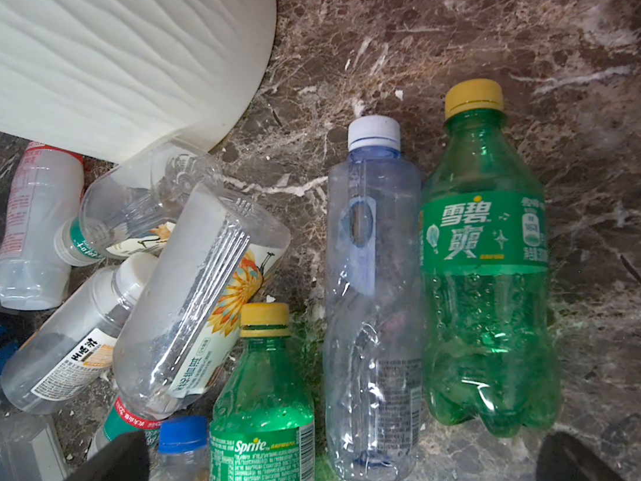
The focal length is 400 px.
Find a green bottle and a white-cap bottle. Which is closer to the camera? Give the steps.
Green bottle: at (491, 371), depth ≈ 17.1 cm
White-cap bottle: at (61, 359), depth ≈ 29.2 cm
Comparison: 17.1 < 29.2
Answer: green bottle
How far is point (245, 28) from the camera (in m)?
0.29
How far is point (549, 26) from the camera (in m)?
0.24
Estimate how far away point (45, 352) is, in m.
0.29
